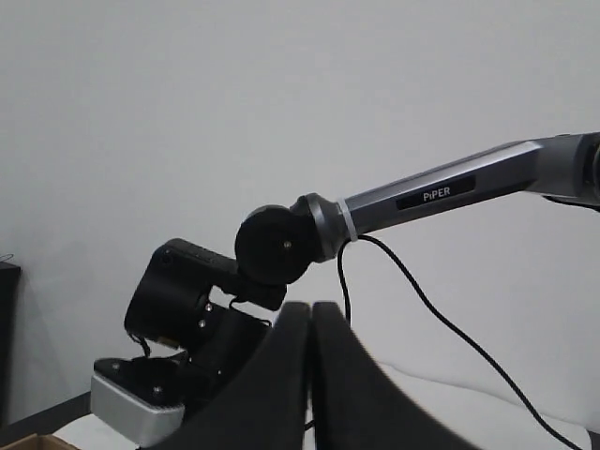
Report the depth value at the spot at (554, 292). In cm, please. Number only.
70.0
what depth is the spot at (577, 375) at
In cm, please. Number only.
70.0
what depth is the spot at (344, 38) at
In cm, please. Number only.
78.5
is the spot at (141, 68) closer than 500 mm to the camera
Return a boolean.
False
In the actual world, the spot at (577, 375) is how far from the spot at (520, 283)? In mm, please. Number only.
155
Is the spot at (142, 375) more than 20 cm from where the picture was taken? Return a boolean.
True
